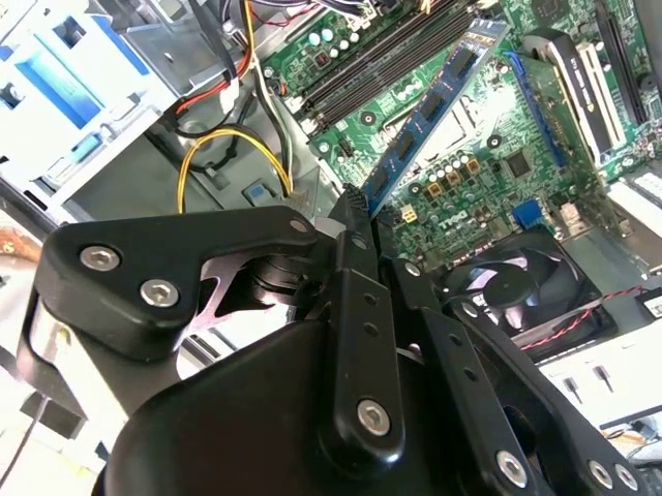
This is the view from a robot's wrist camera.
The surface at <627, 112>: how much farther than the surface at <74, 143>?
12.7 cm
Tell me the distance from the viewpoint to the surface at <517, 319>.
27.5 cm
Is the surface at <44, 104> more remote from the camera than the surface at <104, 177>? Yes or no?
no
What depth would a depth sensor at the camera report for the surface at <596, 24>?
28.5 cm
How far away from the viewer does the surface at <230, 341> sit?
26.3 cm
What's the length of the vector from the surface at <44, 104> to the surface at <74, 143>?
1.9 cm
